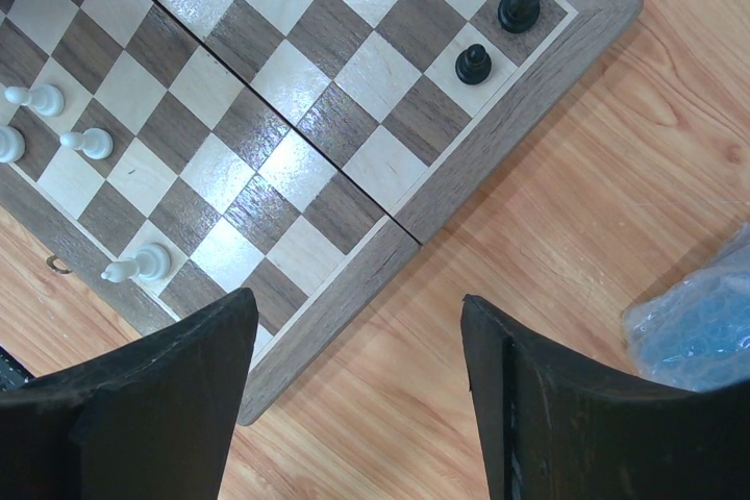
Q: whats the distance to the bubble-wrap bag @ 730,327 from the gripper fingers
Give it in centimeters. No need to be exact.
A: 16
